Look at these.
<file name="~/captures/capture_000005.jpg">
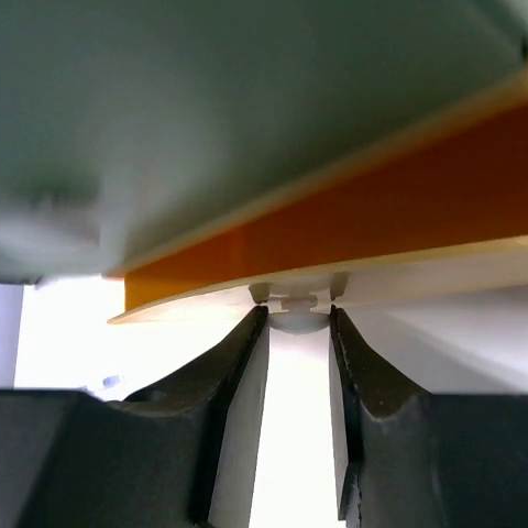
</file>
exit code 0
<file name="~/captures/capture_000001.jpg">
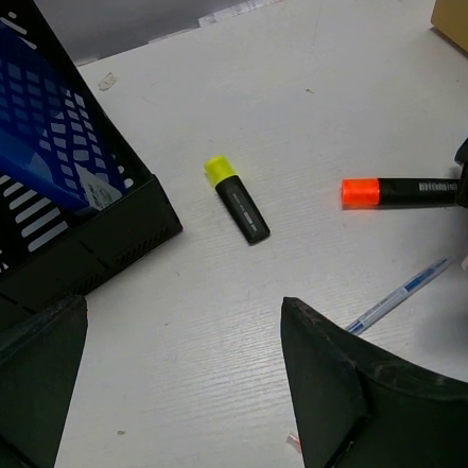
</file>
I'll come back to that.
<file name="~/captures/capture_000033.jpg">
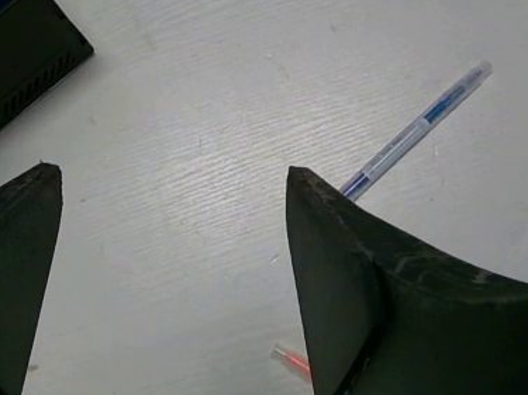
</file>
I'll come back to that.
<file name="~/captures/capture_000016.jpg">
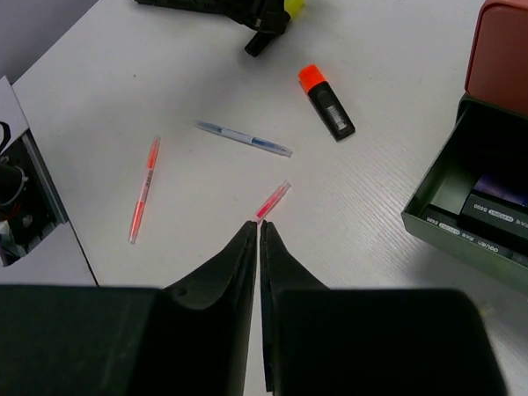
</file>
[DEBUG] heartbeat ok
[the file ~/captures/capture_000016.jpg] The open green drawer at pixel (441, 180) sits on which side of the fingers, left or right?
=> right
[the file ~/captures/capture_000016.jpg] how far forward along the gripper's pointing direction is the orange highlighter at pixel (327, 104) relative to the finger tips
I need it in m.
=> 0.247 m
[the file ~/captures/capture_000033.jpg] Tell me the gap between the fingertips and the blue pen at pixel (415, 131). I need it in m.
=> 0.223 m
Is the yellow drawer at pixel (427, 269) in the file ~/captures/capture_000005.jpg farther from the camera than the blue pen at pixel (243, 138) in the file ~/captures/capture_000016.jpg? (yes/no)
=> no
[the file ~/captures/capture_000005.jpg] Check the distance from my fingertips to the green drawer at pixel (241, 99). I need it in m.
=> 0.102 m
